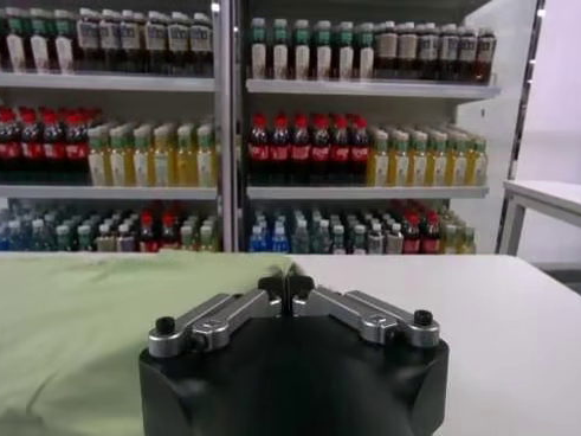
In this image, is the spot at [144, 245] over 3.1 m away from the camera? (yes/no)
No
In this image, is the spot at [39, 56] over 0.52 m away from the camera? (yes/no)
Yes
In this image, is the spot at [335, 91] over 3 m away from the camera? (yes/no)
No
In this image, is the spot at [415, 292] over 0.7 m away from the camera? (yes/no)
No
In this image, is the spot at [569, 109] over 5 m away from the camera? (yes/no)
No
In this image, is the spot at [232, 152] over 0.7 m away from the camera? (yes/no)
Yes
